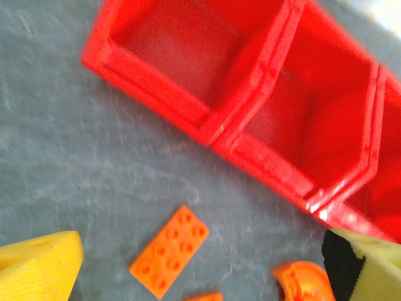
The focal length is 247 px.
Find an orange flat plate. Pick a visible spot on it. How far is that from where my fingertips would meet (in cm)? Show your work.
Where the fingertips would meet: pixel (200, 242), depth ~ 9.4 cm
Orange flat plate: pixel (169, 260), depth ~ 18.8 cm
Ahead = object depth - fingertip depth = 18.8 - 9.4 = 9.4 cm
Right of the fingertips ~ -2.3 cm
Down from the fingertips ~ 4.9 cm
Total distance = sqrt(ahead**2 + right**2 + down**2) = sqrt(9.4**2 + (-2.3)**2 + 4.9**2) = 10.8 cm
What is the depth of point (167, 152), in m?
0.223
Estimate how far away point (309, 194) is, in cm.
22.8
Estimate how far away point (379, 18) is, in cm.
49.0
